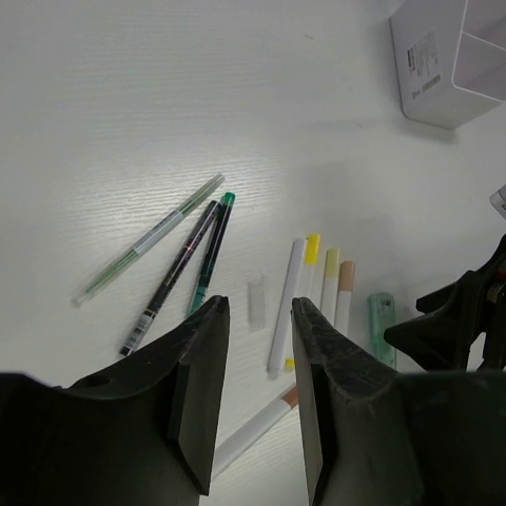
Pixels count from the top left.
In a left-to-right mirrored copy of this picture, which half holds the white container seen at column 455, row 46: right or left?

left

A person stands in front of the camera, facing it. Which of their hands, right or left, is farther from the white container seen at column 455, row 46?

right

